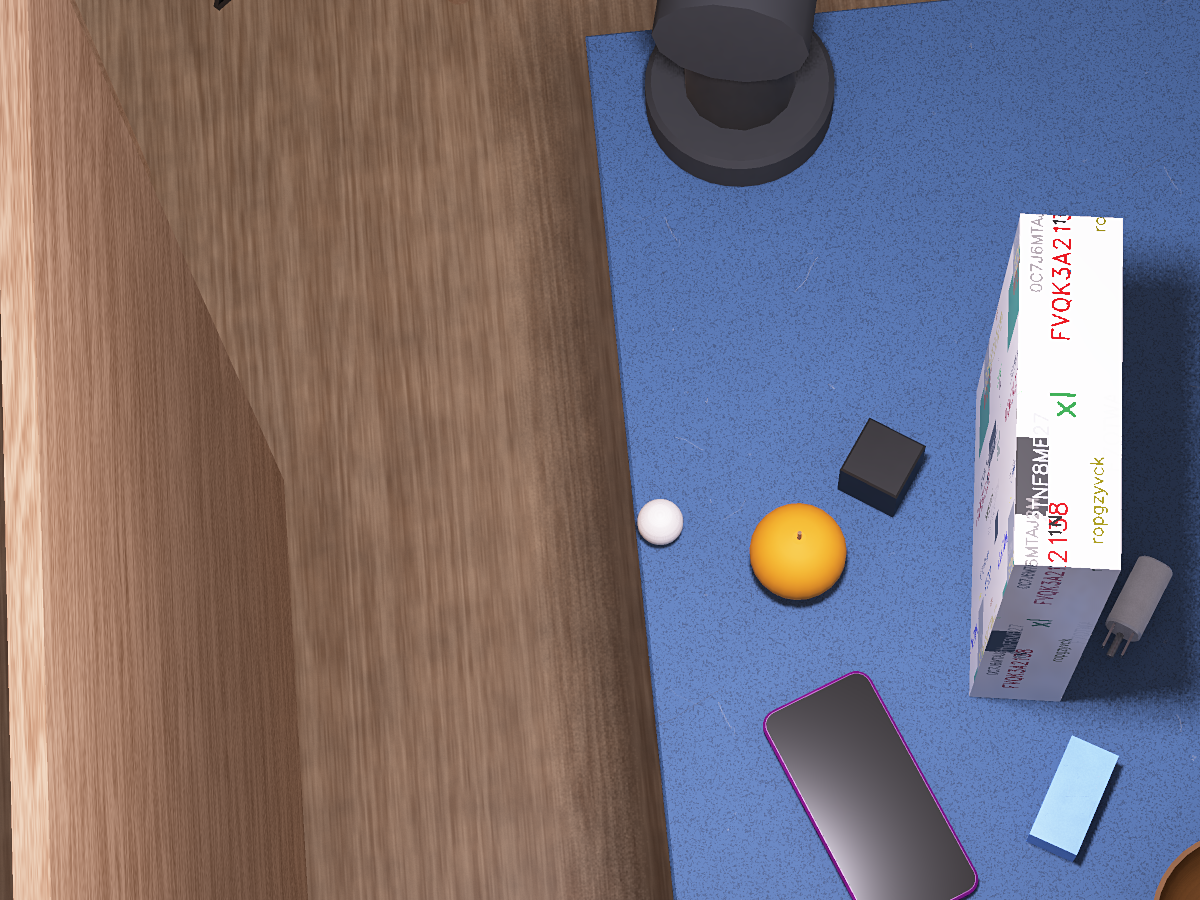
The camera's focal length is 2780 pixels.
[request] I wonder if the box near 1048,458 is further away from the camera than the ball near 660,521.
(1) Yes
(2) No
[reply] 2
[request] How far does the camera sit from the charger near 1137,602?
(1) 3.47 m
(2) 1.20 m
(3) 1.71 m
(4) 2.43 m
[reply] 3
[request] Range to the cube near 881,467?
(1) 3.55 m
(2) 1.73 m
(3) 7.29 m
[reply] 2
